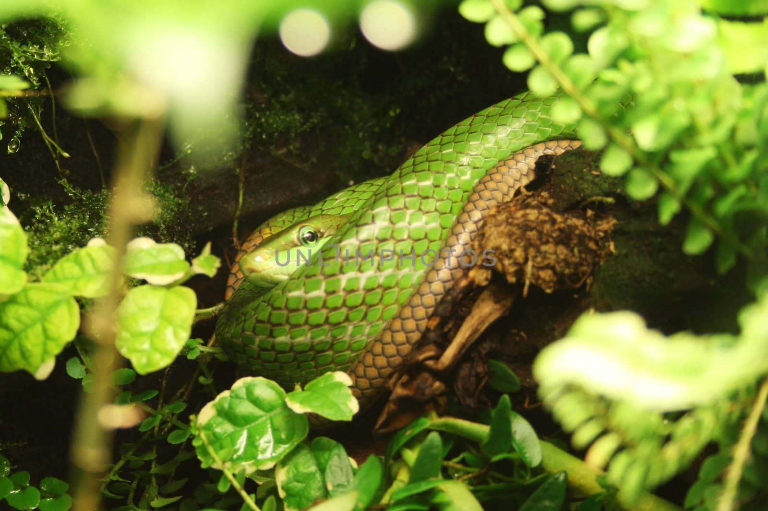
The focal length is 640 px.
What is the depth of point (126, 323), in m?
0.177
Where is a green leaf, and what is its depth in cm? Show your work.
Position in the image: (247, 424)
Edge pixels: (192, 443), (306, 417)
Size in pixels = √((306 − 192)² + (443 − 417)²) = 117 px
True size ≈ 3.6 cm
Depth = focal length × true size ÷ size in pixels = 640 × 3.6 ÷ 117 = 19.7 cm
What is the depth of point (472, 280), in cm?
21.6
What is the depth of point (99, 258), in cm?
18.2
